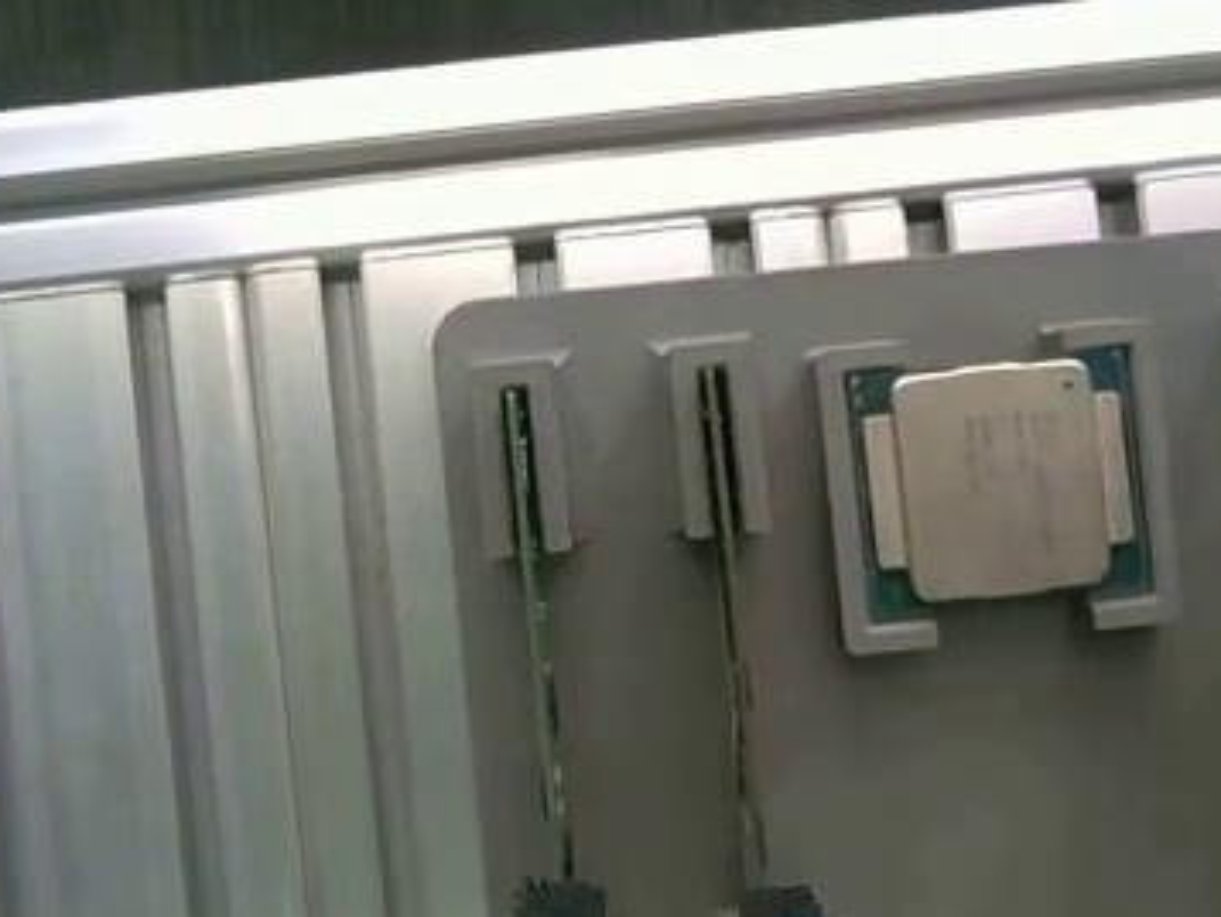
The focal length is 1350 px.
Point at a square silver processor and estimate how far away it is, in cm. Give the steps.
Position in the image: (1000, 443)
Opposite edges: (991, 368), (1012, 596)
Size in the image = √((1012 - 991)² + (596 - 368)²) = 229 px
Actual size ≈ 4.3 cm
Depth = focal length × actual size / size in the image = 1350 × 4.3 / 229 = 25.3 cm
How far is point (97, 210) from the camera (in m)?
0.28
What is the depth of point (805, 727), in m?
0.26
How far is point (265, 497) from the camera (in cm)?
27.2
